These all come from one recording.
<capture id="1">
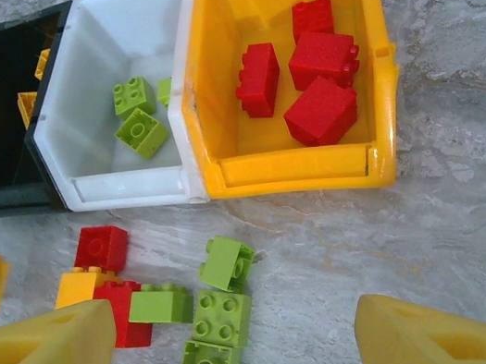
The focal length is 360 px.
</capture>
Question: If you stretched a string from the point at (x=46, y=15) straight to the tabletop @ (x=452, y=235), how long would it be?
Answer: 366 millimetres

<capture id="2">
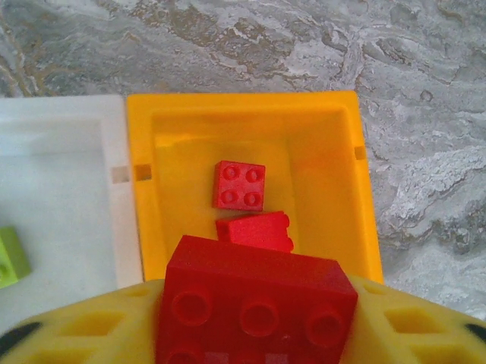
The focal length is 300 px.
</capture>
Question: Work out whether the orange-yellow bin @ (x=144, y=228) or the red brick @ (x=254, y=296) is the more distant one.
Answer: the orange-yellow bin

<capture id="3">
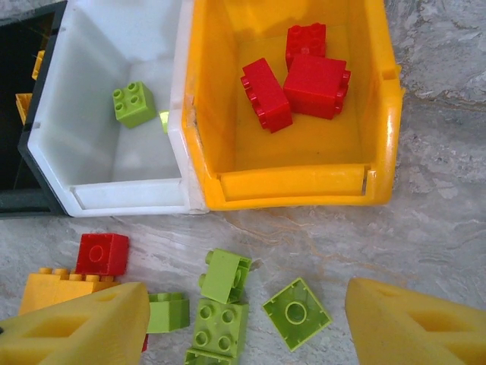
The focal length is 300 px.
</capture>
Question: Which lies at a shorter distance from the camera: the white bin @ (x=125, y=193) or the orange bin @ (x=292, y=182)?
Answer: the orange bin

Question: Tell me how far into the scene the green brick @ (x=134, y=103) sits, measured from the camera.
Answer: 266 millimetres

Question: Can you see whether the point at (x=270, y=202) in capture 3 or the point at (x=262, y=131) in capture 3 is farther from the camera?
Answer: the point at (x=262, y=131) in capture 3

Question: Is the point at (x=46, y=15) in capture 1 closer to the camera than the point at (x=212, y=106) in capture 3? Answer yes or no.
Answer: no

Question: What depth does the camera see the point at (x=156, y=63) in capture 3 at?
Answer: 305 millimetres

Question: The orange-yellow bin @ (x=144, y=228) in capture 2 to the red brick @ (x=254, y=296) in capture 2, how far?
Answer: 73 millimetres

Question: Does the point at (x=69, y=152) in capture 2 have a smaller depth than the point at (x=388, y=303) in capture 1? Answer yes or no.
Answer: no

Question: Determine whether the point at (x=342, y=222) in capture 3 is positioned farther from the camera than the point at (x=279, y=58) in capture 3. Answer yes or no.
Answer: no

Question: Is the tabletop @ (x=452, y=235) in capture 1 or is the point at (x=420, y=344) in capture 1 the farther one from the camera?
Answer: the tabletop @ (x=452, y=235) in capture 1

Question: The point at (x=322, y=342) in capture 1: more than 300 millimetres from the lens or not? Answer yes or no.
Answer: no

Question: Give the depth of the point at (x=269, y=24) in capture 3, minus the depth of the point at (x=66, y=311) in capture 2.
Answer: 194 millimetres

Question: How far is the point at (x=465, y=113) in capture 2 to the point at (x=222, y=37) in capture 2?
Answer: 245 millimetres

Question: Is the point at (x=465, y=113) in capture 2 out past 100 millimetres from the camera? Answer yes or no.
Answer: yes

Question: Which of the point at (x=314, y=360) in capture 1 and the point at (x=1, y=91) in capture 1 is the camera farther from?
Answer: the point at (x=1, y=91) in capture 1

